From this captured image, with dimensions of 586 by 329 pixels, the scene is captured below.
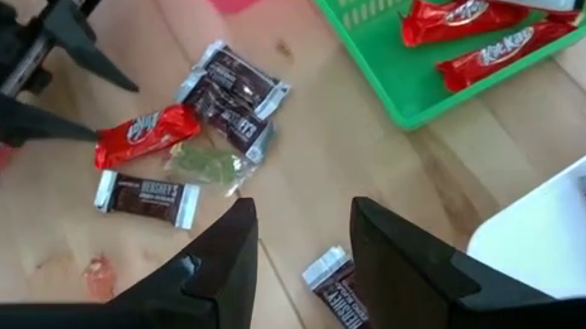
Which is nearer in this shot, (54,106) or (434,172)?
(434,172)

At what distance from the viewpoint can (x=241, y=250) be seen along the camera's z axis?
0.076m

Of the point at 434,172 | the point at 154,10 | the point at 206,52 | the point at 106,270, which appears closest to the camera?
the point at 434,172

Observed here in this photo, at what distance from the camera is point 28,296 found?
30.1 cm

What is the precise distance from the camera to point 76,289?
296 millimetres

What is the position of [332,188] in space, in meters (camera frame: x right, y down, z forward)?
(0.026, 0.016, 0.280)

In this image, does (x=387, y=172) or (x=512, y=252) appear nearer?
(x=512, y=252)

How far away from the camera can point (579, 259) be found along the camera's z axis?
23.8cm

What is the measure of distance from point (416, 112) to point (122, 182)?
21.8 centimetres

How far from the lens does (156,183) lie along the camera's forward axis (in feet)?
0.978

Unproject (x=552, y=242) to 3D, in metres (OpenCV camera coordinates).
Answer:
(0.149, 0.045, 0.243)

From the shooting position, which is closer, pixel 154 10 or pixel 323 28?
pixel 323 28

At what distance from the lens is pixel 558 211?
0.246 metres

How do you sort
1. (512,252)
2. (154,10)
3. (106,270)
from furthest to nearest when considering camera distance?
(154,10) → (106,270) → (512,252)

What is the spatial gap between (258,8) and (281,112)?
96mm

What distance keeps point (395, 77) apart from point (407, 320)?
0.237 metres

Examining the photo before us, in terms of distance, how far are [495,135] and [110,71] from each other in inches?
10.62

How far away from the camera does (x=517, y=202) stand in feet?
0.808

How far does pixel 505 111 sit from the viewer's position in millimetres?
272

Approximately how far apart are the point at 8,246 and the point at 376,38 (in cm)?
32.7

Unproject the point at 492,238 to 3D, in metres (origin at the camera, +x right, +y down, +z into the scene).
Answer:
(0.118, 0.044, 0.249)

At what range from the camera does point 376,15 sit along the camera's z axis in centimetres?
29.8

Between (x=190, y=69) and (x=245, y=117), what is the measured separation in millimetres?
69
